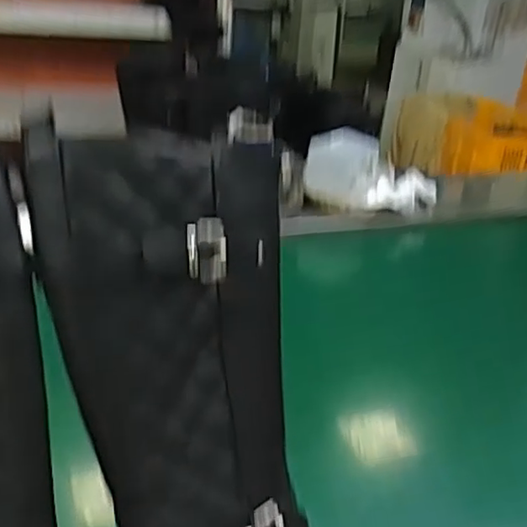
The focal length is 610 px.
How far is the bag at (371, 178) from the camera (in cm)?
127.9
